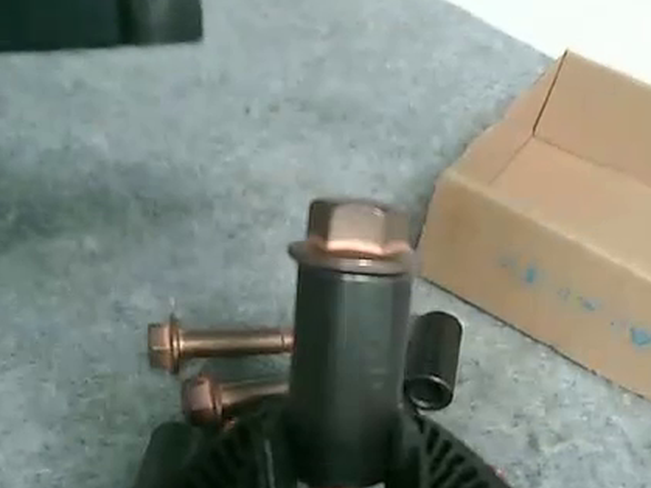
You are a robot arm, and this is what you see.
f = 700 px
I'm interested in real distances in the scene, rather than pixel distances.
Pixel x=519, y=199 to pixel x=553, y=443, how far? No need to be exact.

14 centimetres.

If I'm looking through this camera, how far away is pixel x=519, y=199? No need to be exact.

34 centimetres.

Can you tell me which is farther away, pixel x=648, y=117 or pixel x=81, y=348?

Pixel x=648, y=117.

